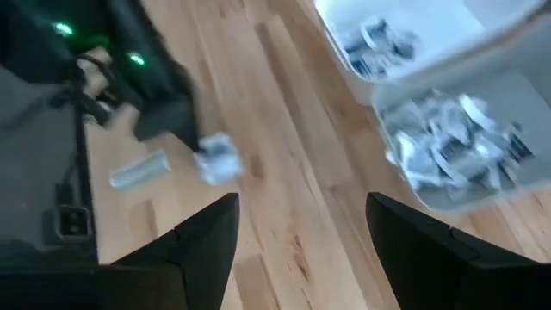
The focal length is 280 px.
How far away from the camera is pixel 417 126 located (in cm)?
30.7

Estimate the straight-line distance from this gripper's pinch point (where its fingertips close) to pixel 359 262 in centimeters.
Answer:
23.1

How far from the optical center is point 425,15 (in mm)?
363

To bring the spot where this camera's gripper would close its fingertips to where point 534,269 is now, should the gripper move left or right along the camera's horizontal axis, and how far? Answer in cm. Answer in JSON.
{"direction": "right", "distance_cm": 3.0}

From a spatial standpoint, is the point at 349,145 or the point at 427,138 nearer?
the point at 427,138

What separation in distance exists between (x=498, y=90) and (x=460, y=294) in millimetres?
350

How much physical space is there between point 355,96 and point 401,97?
0.194 feet

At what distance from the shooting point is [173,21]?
47.3 cm

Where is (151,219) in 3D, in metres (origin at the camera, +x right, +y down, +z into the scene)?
(-0.175, 0.087, 0.376)

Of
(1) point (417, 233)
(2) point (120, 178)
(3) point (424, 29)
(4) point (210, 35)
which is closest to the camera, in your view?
(1) point (417, 233)

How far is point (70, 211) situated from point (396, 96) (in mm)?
435

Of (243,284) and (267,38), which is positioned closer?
(243,284)

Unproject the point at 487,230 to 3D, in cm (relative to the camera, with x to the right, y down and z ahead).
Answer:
(21.4, 7.8, 28.5)

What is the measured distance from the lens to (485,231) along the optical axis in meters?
0.285

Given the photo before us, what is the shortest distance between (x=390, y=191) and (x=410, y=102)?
0.105 meters

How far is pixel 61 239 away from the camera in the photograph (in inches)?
13.53

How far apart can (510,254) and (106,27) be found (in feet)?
0.981

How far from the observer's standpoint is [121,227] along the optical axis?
38.2cm

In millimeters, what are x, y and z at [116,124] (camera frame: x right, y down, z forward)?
(-258, -48, 436)

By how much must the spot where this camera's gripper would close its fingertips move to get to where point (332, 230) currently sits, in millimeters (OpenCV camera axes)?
(50, 68, 210)

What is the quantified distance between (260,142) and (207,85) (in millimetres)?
129

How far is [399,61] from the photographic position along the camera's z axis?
350mm

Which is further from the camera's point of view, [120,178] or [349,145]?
[120,178]

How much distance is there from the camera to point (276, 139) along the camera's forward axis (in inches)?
14.47

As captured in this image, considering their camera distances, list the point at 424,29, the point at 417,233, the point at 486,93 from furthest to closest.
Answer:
the point at 424,29 → the point at 486,93 → the point at 417,233

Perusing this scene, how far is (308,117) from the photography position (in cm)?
36.6

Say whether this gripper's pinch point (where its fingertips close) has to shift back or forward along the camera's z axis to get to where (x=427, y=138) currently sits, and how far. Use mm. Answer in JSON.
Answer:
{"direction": "forward", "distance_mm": 179}
